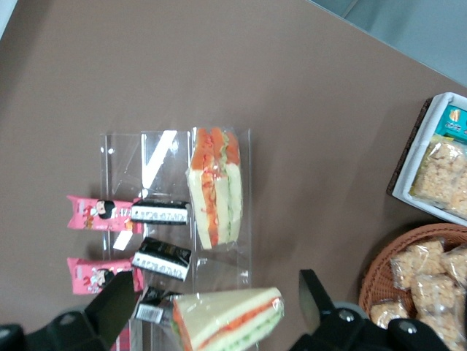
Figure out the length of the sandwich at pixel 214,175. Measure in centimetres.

About 14.2 centimeters

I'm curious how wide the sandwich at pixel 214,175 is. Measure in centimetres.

About 5.1 centimeters

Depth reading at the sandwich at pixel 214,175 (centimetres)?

About 26.4 centimeters

